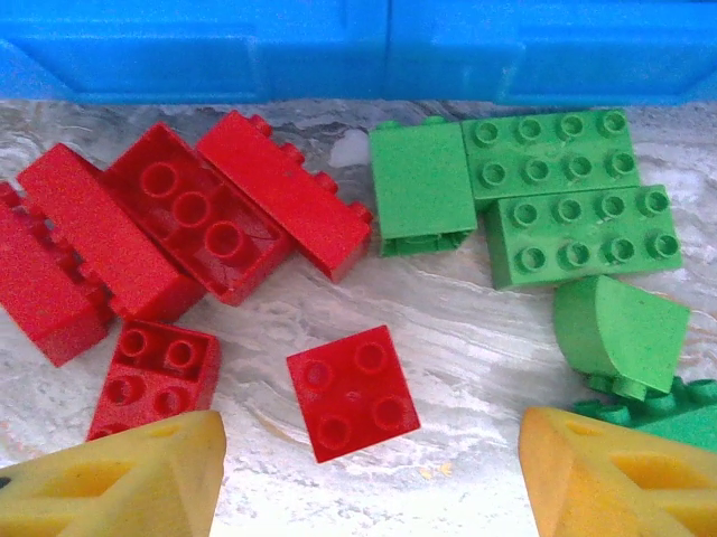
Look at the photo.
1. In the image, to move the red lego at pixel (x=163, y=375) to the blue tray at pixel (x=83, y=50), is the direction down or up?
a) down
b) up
b
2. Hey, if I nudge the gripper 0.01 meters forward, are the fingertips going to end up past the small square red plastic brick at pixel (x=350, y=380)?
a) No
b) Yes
a
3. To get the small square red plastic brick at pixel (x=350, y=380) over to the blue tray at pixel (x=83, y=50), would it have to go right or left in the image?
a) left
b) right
a
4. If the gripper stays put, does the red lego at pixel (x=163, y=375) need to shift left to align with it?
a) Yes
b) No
b
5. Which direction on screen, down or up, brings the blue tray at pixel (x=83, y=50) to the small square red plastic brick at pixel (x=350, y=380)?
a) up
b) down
b
